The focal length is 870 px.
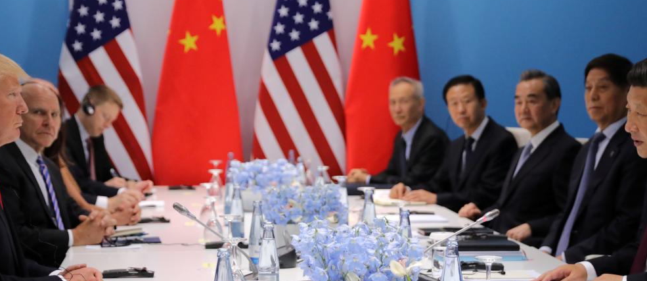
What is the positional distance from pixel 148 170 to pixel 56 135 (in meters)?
2.98

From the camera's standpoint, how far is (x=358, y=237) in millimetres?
2161

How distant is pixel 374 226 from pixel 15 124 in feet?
4.24

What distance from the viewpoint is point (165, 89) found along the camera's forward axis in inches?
278

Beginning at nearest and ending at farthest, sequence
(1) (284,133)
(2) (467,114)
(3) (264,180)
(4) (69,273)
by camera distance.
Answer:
(4) (69,273), (3) (264,180), (2) (467,114), (1) (284,133)

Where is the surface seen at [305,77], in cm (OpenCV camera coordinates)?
(-15, -53, 733)

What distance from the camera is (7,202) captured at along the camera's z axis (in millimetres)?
3541

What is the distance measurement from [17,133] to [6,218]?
0.29 meters

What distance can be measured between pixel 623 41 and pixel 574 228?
3451 mm

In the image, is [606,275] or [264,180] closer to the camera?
[606,275]

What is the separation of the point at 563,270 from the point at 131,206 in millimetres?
2258

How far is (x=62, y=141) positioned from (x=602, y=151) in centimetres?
288

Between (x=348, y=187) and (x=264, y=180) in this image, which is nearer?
(x=264, y=180)

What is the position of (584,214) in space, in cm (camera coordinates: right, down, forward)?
(128, 36, 427)

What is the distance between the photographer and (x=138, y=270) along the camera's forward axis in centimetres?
304

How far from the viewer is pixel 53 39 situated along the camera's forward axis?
722 cm

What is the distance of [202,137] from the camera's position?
23.2 ft

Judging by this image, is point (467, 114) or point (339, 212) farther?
point (467, 114)

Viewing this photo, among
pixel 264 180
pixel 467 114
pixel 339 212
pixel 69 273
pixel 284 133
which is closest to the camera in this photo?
pixel 69 273

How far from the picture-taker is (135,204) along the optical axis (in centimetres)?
433

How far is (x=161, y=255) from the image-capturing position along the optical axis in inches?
136

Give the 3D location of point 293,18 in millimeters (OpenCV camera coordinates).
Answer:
(-249, -1026, 7302)

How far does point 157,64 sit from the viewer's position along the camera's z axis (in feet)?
24.5
